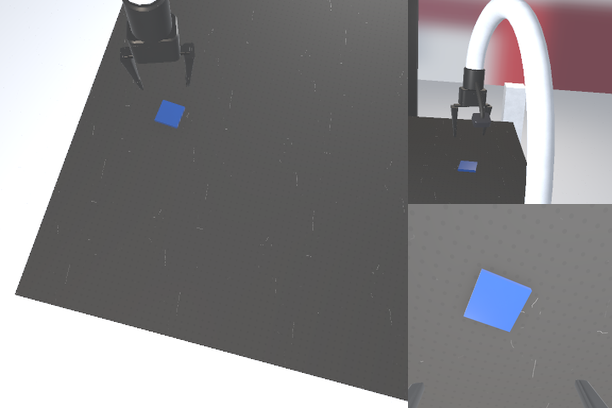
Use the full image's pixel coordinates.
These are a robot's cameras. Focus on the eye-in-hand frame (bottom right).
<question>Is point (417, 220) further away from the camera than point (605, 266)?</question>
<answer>no</answer>
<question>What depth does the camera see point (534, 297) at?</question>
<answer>about 8.8 inches</answer>
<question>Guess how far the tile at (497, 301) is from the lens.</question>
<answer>about 8.4 inches</answer>
